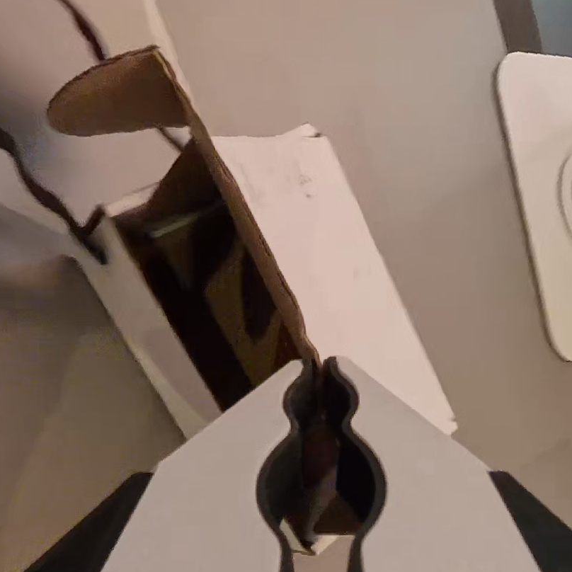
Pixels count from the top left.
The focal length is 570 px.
What's the camera depth reading for point <139, 541>?
[A] 14.4cm
[B] 27.3cm
[C] 4.0cm
[D] 7.6cm
D
Is point <54, 38> further back in the scene than point <15, 368>?
[A] Yes
[B] No
A
Point <345, 331> — depth?
[A] 34.3cm
[B] 70.3cm
[C] 8.2cm
[D] 16.7cm
D
